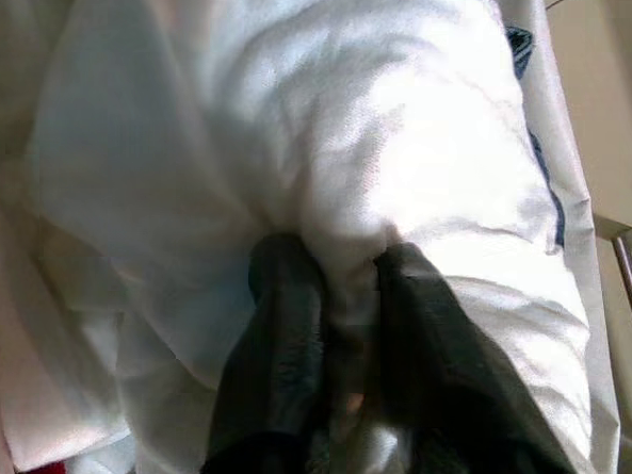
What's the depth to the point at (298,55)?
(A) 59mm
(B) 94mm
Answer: B
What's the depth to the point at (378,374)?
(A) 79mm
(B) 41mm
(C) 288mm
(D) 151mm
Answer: A
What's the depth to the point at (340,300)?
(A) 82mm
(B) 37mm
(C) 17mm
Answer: A
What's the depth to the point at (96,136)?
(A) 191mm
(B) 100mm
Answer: B
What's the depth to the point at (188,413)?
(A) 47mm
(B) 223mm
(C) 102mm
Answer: C
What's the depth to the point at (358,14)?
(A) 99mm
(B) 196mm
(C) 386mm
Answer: A
